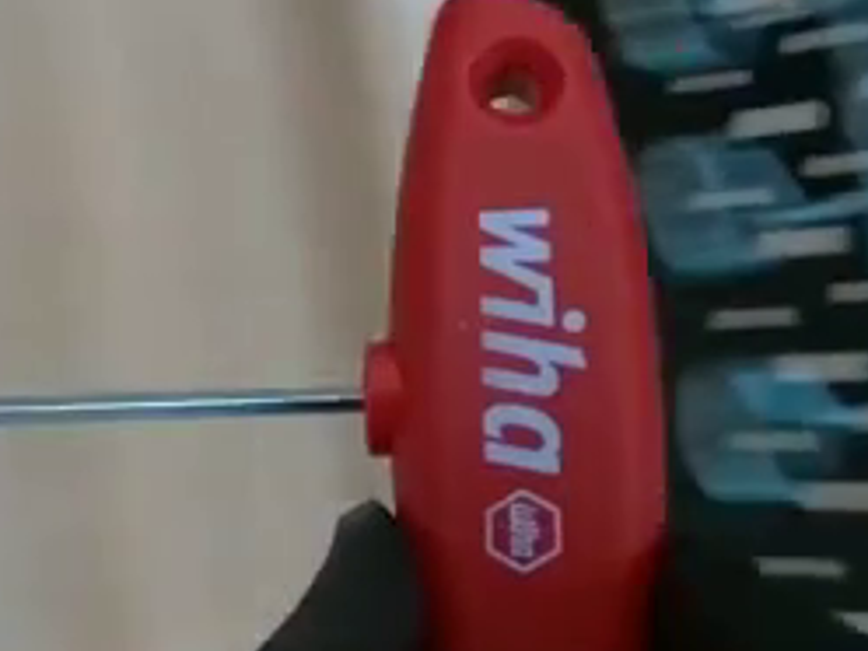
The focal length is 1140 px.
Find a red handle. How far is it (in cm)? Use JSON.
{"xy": [512, 362], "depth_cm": 9.6}
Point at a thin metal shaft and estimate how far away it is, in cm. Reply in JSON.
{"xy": [264, 404], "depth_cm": 23.0}
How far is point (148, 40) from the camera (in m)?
0.224
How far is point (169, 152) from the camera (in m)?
0.224
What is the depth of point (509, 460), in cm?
9.4
